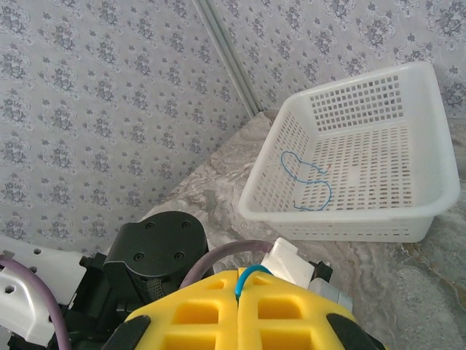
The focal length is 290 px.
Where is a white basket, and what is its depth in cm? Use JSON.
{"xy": [376, 125], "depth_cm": 56.0}
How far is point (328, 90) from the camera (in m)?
0.571
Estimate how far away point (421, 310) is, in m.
0.308
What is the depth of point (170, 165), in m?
0.812
